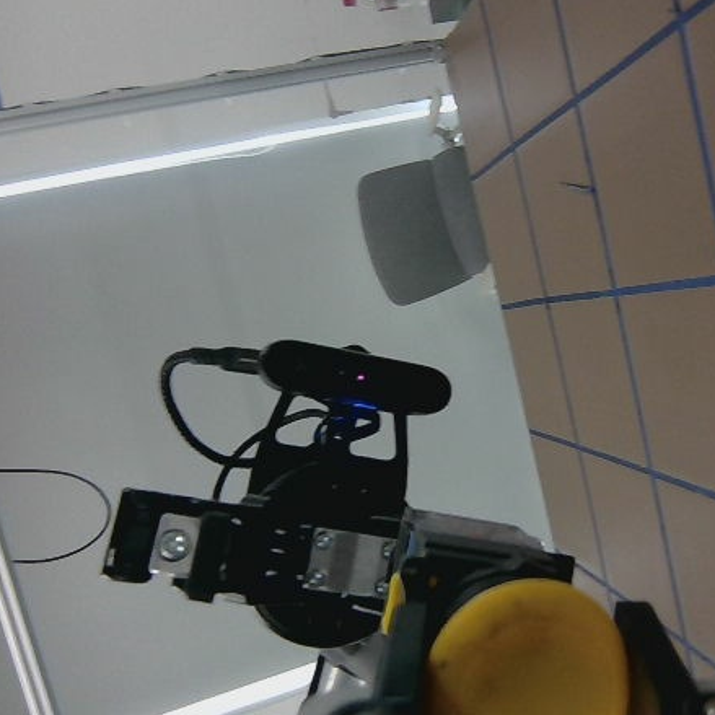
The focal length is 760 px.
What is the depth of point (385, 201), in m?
2.181
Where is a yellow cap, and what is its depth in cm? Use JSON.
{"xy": [525, 668], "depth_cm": 13.3}
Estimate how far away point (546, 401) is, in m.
1.299
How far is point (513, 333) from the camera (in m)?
1.368
